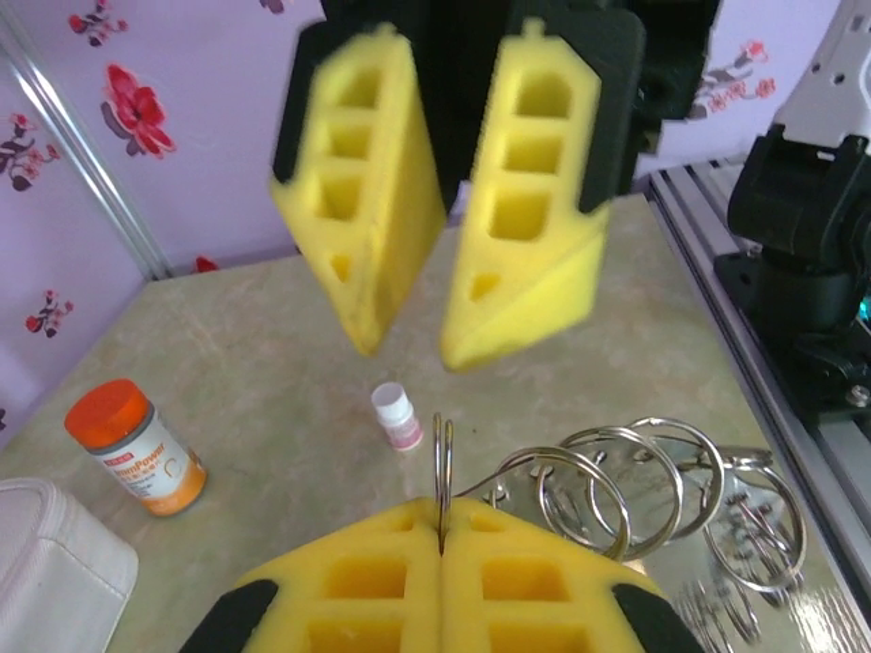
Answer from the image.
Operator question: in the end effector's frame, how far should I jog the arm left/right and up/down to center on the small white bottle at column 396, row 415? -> left: 35 mm, down: 179 mm
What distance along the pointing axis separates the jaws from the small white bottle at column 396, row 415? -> 245 mm
